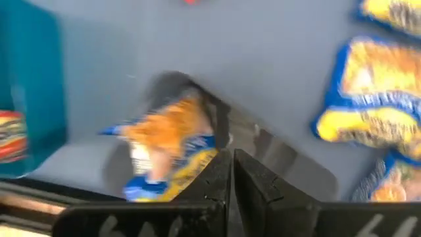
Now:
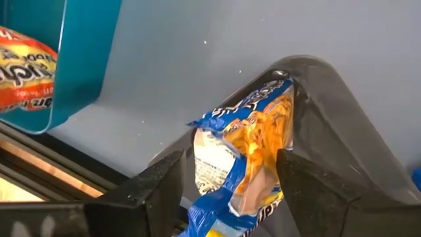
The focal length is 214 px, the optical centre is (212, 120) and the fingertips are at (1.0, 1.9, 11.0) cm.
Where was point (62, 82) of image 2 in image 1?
[34, 134]
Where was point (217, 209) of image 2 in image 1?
[141, 185]
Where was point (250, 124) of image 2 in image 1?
[143, 123]
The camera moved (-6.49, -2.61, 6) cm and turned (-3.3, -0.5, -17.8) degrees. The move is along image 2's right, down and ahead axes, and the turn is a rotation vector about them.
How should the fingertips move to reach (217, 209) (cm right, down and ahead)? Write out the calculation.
Match in image 1: (141, 185)
Lens distortion: small
Corrected for the turn = (141, 185) rotated by (3.3, 0.5, 17.8) degrees = (130, 148)
Shift in x = 130 − 217 = -87 px
Pixels from centre = 130 − 212 = -82 px
Depth = (focal length × move right − pixels from centre × move ahead) / shift = (214 × (-6.49) − (-82) × 6) / (-87) = (-1388.86 − (-492)) / (-87) = -896.86 / (-87) = 10.3 cm
Right of the camera = (x − centre x) × depth / focal length = (217 − 212) × 10.3 / 214 = 0.2 cm
Down from the camera = (y − centre y) × depth / focal length = (209 − 120) × 10.3 / 214 = 4.3 cm
Offset = (right, down, depth) − fingertips = (0.2, 4.3, 10.3) − (1.0, 1.9, 11.0) = (-0.8, 2.4, -0.7) cm
Between the fingers? no
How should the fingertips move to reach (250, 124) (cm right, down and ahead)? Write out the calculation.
Match in image 1: (143, 123)
Lens distortion: small
Corrected for the turn = (143, 123) rotated by (3.3, 0.5, 17.8) degrees = (149, 90)
Shift in x = 149 − 250 = -101 px
Pixels from centre = 149 − 212 = -63 px
Depth = (focal length × move right − pixels from centre × move ahead) / shift = (214 × (-6.49) − (-63) × 6) / (-101) = (-1388.86 − (-378)) / (-101) = -1010.86 / (-101) = 10.0 cm
Right of the camera = (x − centre x) × depth / focal length = (250 − 212) × 10.0 / 214 = 1.8 cm
Down from the camera = (y − centre y) × depth / focal length = (124 − 120) × 10.0 / 214 = 0.2 cm
Offset = (right, down, depth) − fingertips = (1.8, 0.2, 10.0) − (1.0, 1.9, 11.0) = (0.8, -1.7, -1.0) cm
Between the fingers? no
